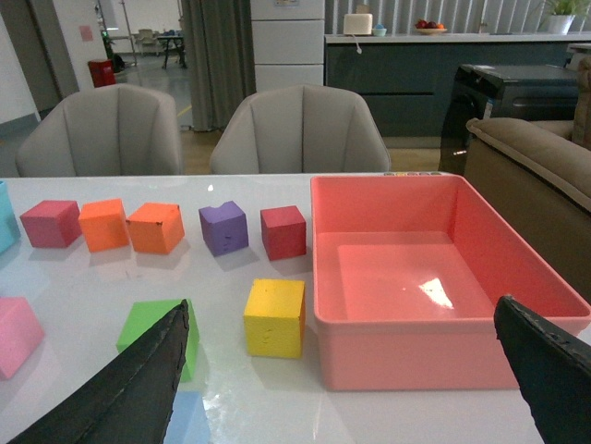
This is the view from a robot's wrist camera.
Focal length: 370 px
If the gripper's shell got scuffed by the bright green foam cube at (146, 314), which side, right or left in the camera's view, would the scuff least likely be on?
Answer:
right
In the picture, if the bright green foam cube at (146, 314) slid a little to the right, would the sideways gap between the bright green foam cube at (146, 314) and the yellow foam cube at (275, 305) widen?
Answer:
no
If a robot told to pick up whichever of the yellow foam cube at (275, 305) or the pink foam cube at (21, 332) is on the left grabbed the wrong one, which did it grab?
Answer:
the yellow foam cube
Does the pink foam cube at (21, 332) appear somewhere other than left of the photo's centre?
Answer:
no
